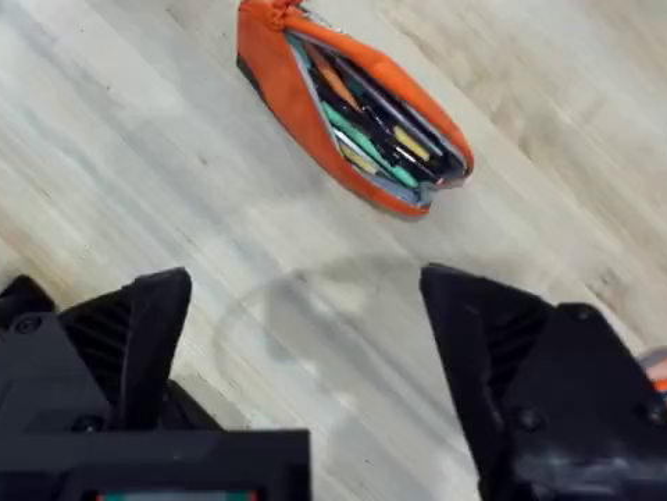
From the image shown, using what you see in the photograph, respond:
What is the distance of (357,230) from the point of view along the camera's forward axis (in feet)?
1.556

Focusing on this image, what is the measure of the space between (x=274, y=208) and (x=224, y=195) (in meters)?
0.049

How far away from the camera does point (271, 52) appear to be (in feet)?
1.304

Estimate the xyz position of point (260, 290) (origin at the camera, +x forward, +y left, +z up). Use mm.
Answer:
(476, 69, -37)

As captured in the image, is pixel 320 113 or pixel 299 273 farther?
pixel 299 273

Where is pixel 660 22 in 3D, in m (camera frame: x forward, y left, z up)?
(0.468, -0.291, 0.203)

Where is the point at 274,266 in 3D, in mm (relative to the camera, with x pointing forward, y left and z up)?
(475, 56, -15)

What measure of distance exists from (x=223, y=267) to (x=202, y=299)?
0.120 feet

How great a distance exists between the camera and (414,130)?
38.7 cm

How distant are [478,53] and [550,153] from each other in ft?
0.368

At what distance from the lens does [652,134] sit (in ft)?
1.552

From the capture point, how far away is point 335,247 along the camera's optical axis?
0.475 meters

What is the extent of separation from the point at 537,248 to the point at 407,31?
23.1cm

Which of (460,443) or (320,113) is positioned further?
(460,443)

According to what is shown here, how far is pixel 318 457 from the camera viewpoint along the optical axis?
1.589 feet

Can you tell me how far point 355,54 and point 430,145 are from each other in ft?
0.289

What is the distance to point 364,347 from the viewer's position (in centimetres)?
48.0

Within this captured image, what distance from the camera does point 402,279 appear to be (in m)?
0.477

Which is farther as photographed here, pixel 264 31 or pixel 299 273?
pixel 299 273

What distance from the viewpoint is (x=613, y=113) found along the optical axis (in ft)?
1.547

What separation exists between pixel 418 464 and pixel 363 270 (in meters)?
0.190
